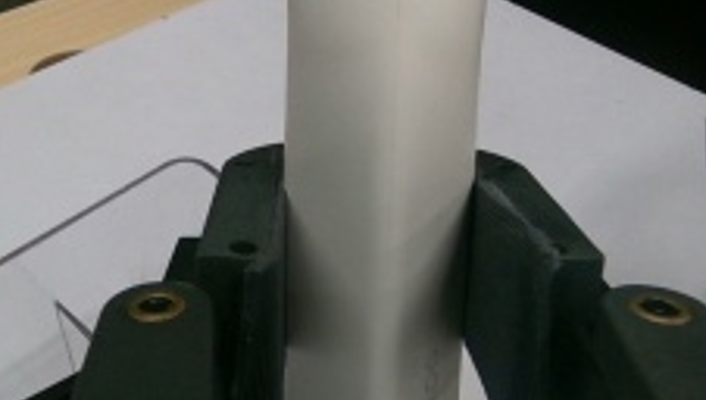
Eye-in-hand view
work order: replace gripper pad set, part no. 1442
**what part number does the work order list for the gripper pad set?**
the part number listed is 1442.

**In this picture, how far from the camera is point (470, 14)? (Unit: centimeters) Leave out the unit.**
9.2

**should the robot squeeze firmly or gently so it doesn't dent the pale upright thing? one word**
gently

**What's the z-distance of point (404, 117) from the camera? (Unit: centimeters) Leave out the unit.**
8.9

**Of point (10, 132) and the white tube at (385, 139), is the latter farther from the camera?**
Nope.

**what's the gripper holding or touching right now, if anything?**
it's got a smooth white tube-like object between its jaws.

**So how far is the white tube at (385, 139) from point (10, 132)? (Unit: centimeters) Leave out the unit.**
27.3

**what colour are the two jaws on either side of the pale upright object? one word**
green

